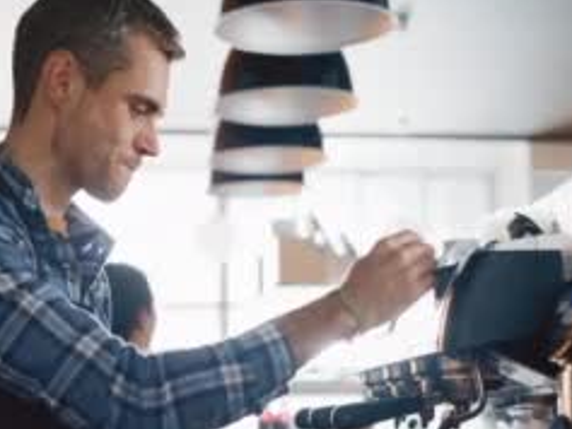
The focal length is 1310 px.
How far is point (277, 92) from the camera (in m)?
3.695
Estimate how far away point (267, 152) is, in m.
4.582
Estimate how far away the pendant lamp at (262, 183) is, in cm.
520.7
